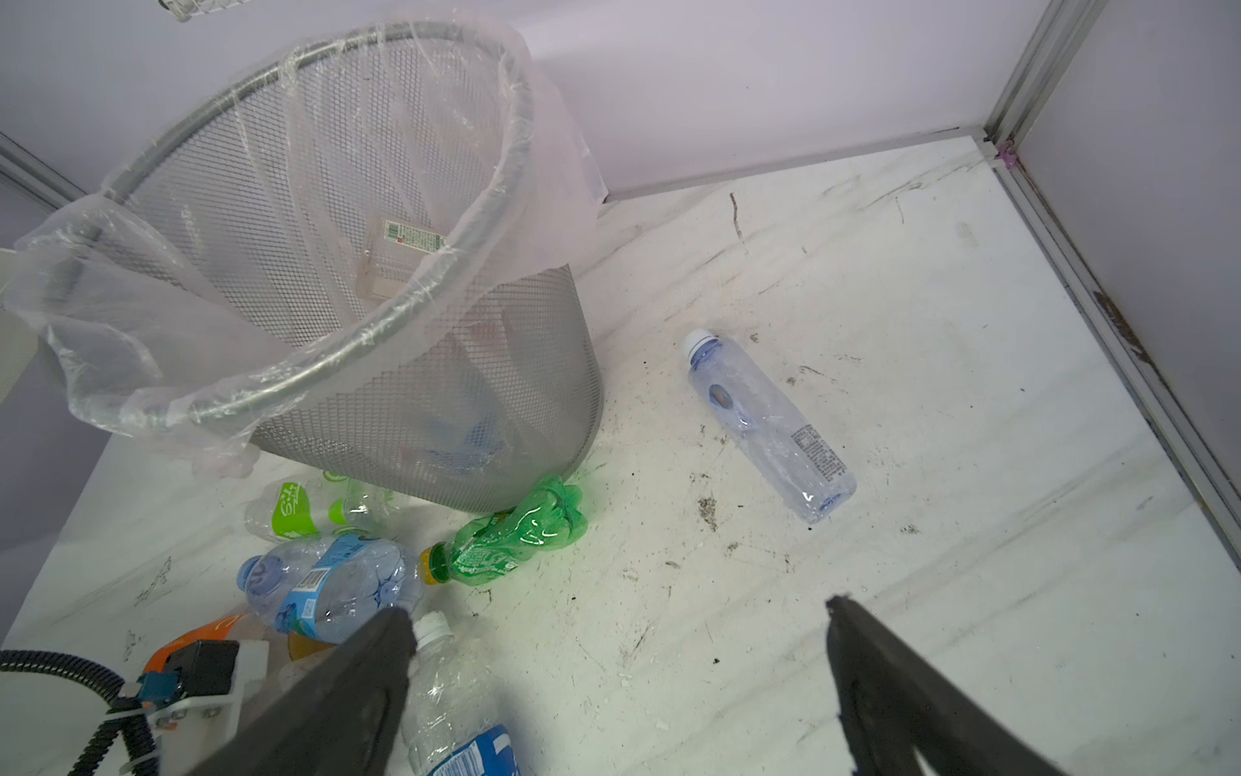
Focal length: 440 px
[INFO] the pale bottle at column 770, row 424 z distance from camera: 35.8 centimetres.
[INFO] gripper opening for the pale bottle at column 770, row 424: 5.6 centimetres.
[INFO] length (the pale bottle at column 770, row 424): 18.3 centimetres.
